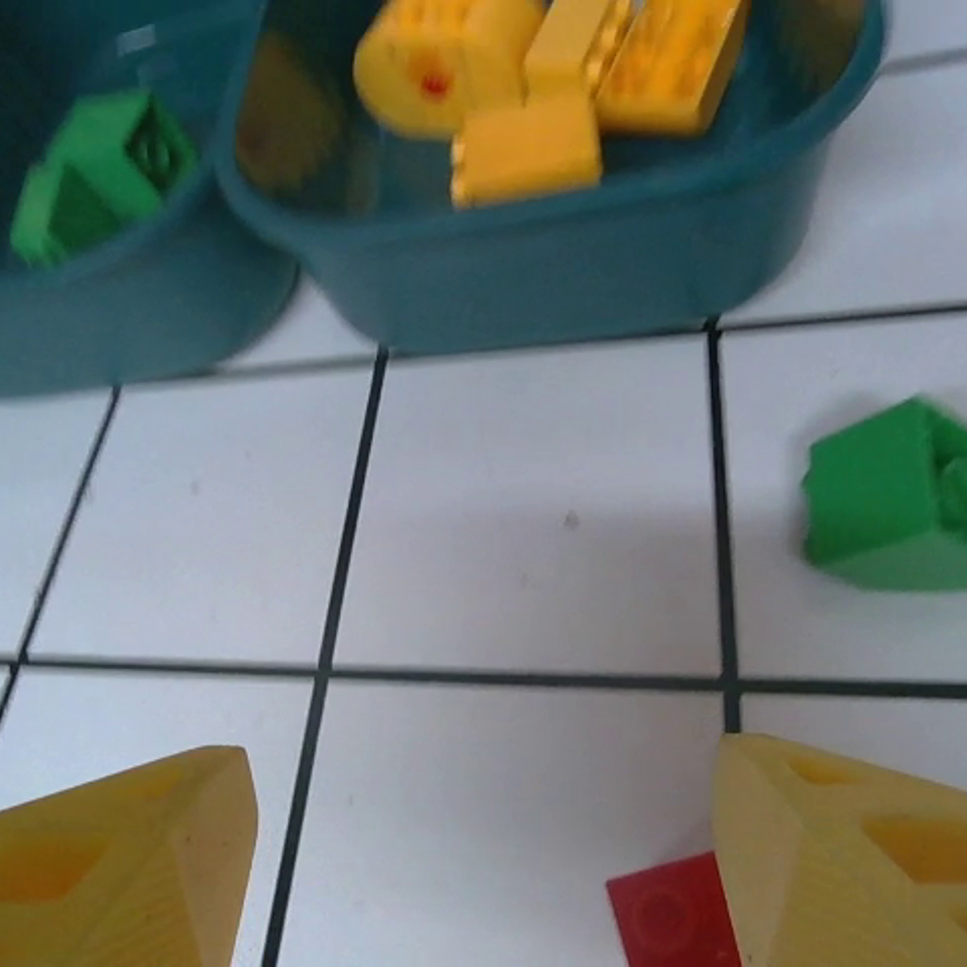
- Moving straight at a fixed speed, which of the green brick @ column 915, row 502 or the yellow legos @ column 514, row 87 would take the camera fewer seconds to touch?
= the green brick
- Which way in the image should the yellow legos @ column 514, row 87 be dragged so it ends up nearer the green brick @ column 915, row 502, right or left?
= right
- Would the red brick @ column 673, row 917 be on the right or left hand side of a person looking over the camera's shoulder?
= right
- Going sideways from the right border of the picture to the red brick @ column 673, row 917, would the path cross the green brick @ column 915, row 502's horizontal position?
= yes
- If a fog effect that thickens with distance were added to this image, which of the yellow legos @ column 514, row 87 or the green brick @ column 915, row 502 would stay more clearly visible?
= the green brick
